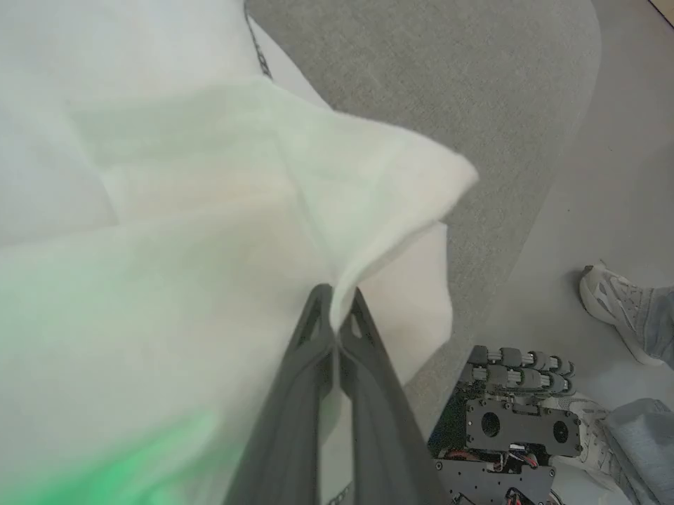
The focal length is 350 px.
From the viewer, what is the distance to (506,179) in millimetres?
188

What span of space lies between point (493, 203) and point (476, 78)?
77mm

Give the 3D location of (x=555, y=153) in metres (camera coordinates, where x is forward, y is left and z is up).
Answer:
(0.212, -0.139, 0.063)

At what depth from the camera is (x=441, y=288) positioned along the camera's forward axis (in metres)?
0.15

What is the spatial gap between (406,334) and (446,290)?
0.03m

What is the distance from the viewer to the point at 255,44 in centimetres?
14.1

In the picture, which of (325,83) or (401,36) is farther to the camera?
(401,36)

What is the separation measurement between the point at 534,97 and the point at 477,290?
140mm

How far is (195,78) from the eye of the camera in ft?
0.47

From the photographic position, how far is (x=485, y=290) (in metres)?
0.17

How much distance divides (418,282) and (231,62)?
124 mm

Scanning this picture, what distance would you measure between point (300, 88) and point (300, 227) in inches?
2.36

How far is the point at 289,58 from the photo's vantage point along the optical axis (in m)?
0.14

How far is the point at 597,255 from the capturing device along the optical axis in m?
0.79

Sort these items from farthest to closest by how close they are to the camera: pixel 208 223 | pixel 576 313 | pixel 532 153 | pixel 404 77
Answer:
1. pixel 576 313
2. pixel 532 153
3. pixel 404 77
4. pixel 208 223

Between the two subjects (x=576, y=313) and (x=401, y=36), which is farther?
(x=576, y=313)

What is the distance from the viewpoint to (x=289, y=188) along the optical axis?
0.14 metres

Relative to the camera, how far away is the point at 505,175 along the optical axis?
0.19 metres

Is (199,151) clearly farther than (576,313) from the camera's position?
No

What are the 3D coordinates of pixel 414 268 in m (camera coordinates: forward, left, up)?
(0.151, -0.034, -0.007)

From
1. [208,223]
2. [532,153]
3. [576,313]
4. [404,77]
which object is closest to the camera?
[208,223]

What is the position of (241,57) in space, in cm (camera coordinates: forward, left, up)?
(14.5, 4.1, 8.3)

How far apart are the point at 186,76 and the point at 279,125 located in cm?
4.5
